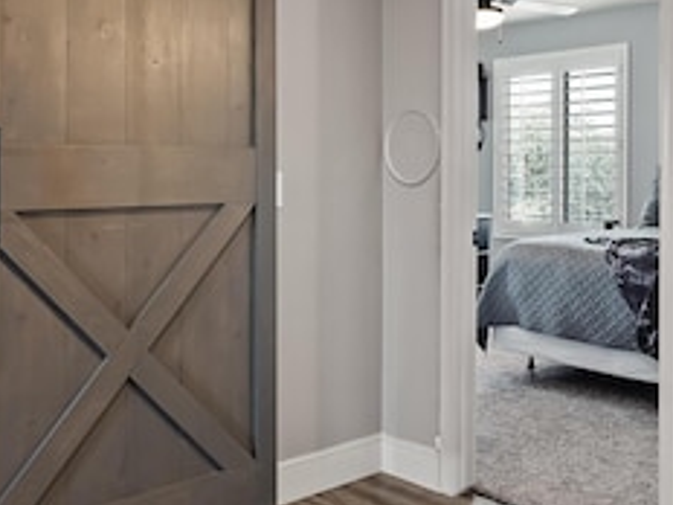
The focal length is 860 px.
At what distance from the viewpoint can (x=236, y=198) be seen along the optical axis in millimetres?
3066

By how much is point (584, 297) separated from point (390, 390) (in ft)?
5.75

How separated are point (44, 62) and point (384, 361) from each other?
1.87m

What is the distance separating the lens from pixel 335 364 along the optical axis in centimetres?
352

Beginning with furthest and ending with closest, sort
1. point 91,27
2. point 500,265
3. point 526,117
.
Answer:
point 526,117
point 500,265
point 91,27

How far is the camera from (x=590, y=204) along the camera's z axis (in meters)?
7.76

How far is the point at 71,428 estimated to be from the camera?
2696 millimetres

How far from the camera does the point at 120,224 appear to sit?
9.12 ft

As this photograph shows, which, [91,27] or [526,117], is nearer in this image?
[91,27]

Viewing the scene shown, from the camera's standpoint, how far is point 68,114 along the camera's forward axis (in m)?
2.60

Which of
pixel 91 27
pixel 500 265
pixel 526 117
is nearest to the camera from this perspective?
pixel 91 27

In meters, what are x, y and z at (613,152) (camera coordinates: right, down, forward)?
(2.45, -0.90, 7.59)

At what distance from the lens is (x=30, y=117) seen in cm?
252

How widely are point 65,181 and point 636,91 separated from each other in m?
6.06

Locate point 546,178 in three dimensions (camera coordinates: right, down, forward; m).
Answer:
(1.98, -0.72, 8.08)

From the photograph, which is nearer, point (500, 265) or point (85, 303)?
point (85, 303)

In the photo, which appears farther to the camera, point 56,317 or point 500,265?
point 500,265

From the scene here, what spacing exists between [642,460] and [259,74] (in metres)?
2.35

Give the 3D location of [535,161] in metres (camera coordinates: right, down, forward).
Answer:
(1.90, -0.89, 8.18)

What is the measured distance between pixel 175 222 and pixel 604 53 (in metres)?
5.73

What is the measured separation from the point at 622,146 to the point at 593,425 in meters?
3.82

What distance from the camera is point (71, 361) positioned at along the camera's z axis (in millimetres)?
2694

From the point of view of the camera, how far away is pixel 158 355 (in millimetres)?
2915
